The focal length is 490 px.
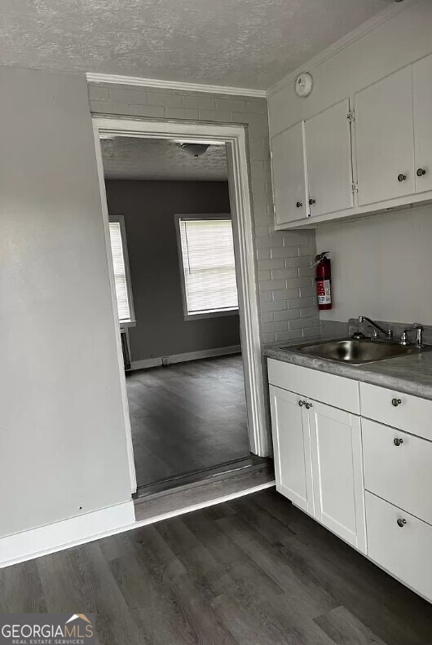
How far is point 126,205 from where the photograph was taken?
666cm

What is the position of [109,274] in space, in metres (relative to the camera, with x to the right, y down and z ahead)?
(-0.59, -0.27, 2.72)

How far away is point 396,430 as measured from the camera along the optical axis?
194cm

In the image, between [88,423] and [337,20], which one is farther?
[88,423]

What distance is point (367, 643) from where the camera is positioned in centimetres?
181

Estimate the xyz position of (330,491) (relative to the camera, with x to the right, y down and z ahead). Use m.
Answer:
(0.56, 0.82, 2.40)

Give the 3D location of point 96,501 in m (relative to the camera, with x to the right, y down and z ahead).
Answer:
(-0.66, 0.99, 2.72)

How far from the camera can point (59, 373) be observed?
2.61 meters

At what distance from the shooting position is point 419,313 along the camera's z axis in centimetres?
259

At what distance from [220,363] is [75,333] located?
14.3ft

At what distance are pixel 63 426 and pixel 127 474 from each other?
1.54ft

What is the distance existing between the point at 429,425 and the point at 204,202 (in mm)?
5905

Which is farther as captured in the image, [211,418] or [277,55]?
[211,418]

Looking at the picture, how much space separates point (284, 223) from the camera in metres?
3.06

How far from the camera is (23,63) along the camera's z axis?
94.8 inches

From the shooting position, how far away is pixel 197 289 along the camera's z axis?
23.9 feet

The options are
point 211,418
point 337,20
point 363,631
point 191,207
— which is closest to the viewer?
point 363,631

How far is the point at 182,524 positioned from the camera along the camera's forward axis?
278 cm

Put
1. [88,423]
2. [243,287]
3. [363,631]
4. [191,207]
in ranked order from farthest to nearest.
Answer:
[191,207] → [243,287] → [88,423] → [363,631]

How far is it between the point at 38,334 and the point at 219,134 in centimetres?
159

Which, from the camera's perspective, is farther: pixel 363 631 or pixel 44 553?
pixel 44 553

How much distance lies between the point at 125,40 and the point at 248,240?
1310 mm

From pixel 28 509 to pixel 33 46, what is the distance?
226 cm
